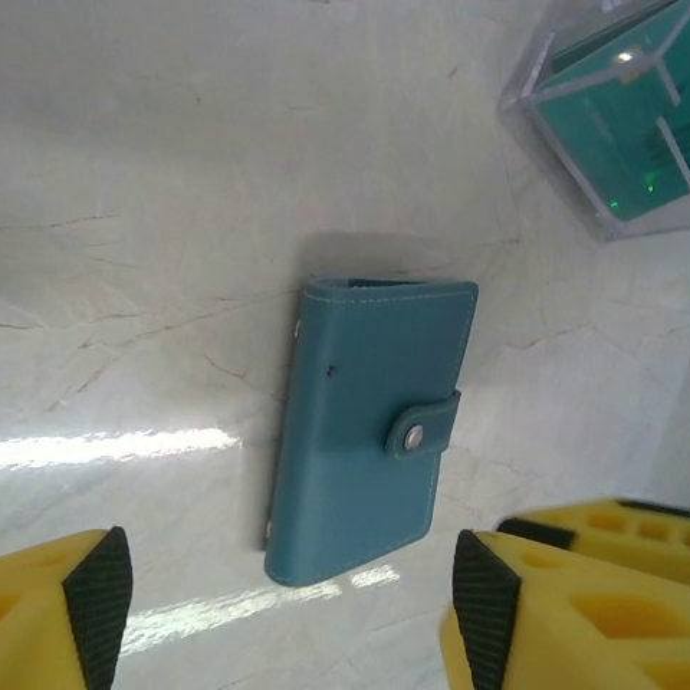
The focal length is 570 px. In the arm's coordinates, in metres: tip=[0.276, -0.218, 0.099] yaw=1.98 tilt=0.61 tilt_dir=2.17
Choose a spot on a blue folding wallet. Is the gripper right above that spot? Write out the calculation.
Blue folding wallet: at (380, 344)
Where the gripper would land: (123, 393)
Gap right in the image ≈ 0.074 m
Gap up in the image ≈ 0.006 m
Image right, in the arm's axes = (cos(yaw), sin(yaw)) = (cos(1.98), sin(1.98)) = (-0.398, 0.917)
Image up, in the arm's axes = (-sin(yaw), cos(yaw)) = (-0.917, -0.398)
Move = gap right × image right + gap up × image up = 0.074 × (-0.398, 0.917) + 0.006 × (-0.917, -0.398) = (-0.035, 0.065) m
New position = tip + move = (0.276, -0.218) + (-0.035, 0.065) = (0.241, -0.153) m
Distance to move = √((-0.035)² + 0.065²) = 0.074 m
Lined up (within 0.02 m)? 0.074 ≥ 0.02, so no
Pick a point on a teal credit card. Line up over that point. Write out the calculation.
Teal credit card: at (651, 132)
Where the gripper would land: (123, 393)
Gap right in the image ≈ 0.188 m
Gap up in the image ≈ 0.068 m
Image right, in the arm's axes = (cos(yaw), sin(yaw)) = (cos(1.98), sin(1.98)) = (-0.398, 0.917)
Image up, in the arm's axes = (-sin(yaw), cos(yaw)) = (-0.917, -0.398)
Move = gap right × image right + gap up × image up = 0.188 × (-0.398, 0.917) + 0.068 × (-0.917, -0.398) = (-0.137, 0.145) m
New position = tip + move = (0.276, -0.218) + (-0.137, 0.145) = (0.139, -0.073) m
Distance to move = √((-0.137)² + 0.145²) = 0.199 m
Lined up to begin with (within 0.02 m)? 0.199 ≥ 0.02, so no
